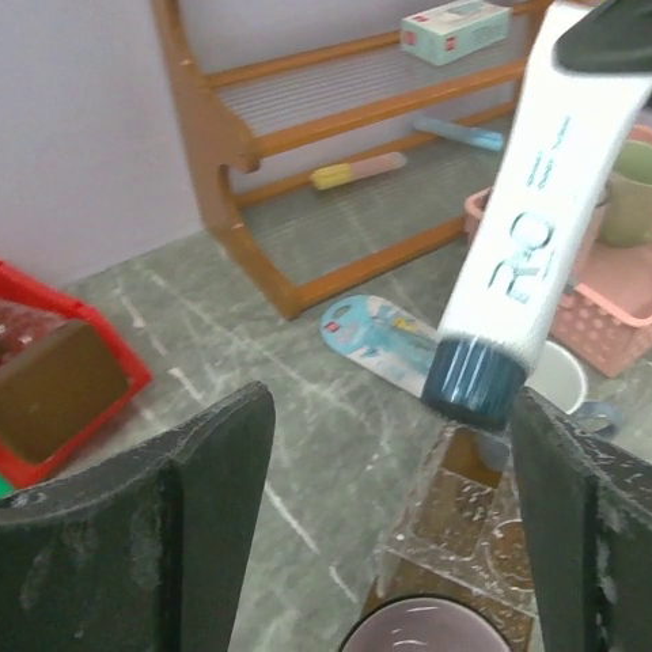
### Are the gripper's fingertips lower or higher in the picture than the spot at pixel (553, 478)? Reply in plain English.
In the picture, the gripper's fingertips appear higher than the spot at pixel (553, 478).

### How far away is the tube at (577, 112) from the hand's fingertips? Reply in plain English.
Straight-line range from the fingertips to the tube at (577, 112): 0.123 metres.

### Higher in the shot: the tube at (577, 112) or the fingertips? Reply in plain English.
The tube at (577, 112) is higher in the shot.

